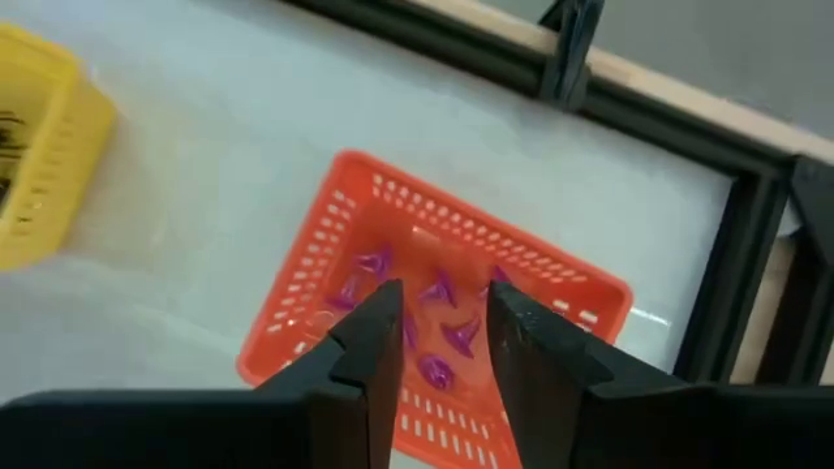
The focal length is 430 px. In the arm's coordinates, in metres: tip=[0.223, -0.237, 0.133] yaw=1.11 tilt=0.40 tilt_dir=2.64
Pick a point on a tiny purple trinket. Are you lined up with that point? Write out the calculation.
Tiny purple trinket: pixel (435, 370)
Spot straight below the gripper: (428, 273)
Error right in the image ≈ 0.004 m
Error up in the image ≈ -0.056 m
Image right, in the arm's axes = (cos(yaw), sin(yaw)) = (cos(1.11), sin(1.11)) = (0.445, 0.896)
Image up, in the arm's axes = (-sin(yaw), cos(yaw)) = (-0.896, 0.445)
Move = error right × image right + error up × image up = 0.004 × (0.445, 0.896) + (-0.056) × (-0.896, 0.445) = (0.052, -0.021) m
New position = tip + move = (0.223, -0.237) + (0.052, -0.021) = (0.275, -0.258) m
Distance to move = √(0.052² + (-0.021)²) = 0.056 m
Lined up (within 0.02 m)? 0.056 ≥ 0.02, so no
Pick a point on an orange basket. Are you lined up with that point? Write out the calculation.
Orange basket: pixel (386, 223)
Spot straight below the gripper: (428, 273)
Error right in the image ≈ -0.025 m
Error up in the image ≈ 0.029 m
Image right, in the arm's axes = (cos(yaw), sin(yaw)) = (cos(1.11), sin(1.11)) = (0.445, 0.896)
Image up, in the arm's axes = (-sin(yaw), cos(yaw)) = (-0.896, 0.445)
Move = error right × image right + error up × image up = -0.025 × (0.445, 0.896) + 0.029 × (-0.896, 0.445) = (-0.037, -0.009) m
New position = tip + move = (0.223, -0.237) + (-0.037, -0.009) = (0.186, -0.246) m
Distance to move = √((-0.037)² + (-0.009)²) = 0.038 m
Lined up (within 0.02 m)? 0.038 ≥ 0.02, so no
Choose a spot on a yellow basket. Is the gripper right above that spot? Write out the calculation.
Yellow basket: pixel (56, 111)
Spot straight below the gripper: (428, 273)
Error right in the image ≈ -0.163 m
Error up in the image ≈ 0.072 m
Image right, in the arm's axes = (cos(yaw), sin(yaw)) = (cos(1.11), sin(1.11)) = (0.445, 0.896)
Image up, in the arm's axes = (-sin(yaw), cos(yaw)) = (-0.896, 0.445)
Move = error right × image right + error up × image up = -0.163 × (0.445, 0.896) + 0.072 × (-0.896, 0.445) = (-0.137, -0.114) m
New position = tip + move = (0.223, -0.237) + (-0.137, -0.114) = (0.086, -0.351) m
Distance to move = √((-0.137)² + (-0.114)²) = 0.178 m
Lined up (within 0.02 m)? 0.178 ≥ 0.02, so no
